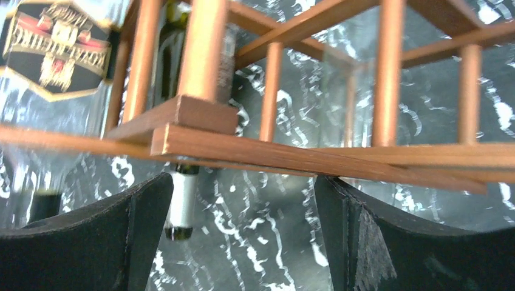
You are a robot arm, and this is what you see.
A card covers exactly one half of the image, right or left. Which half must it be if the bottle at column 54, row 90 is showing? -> Right.
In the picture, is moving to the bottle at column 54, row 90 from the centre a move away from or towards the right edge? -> Away from.
